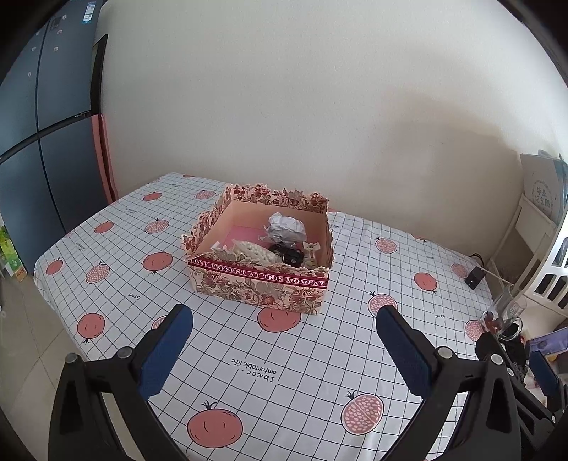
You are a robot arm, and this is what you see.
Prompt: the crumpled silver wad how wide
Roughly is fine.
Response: 57mm.

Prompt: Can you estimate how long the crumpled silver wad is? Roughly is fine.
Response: 85mm.

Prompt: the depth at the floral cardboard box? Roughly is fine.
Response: 333mm.

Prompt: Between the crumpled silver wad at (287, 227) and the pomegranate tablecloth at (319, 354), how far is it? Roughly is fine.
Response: 256mm.

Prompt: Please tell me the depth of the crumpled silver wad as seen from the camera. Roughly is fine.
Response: 449mm.

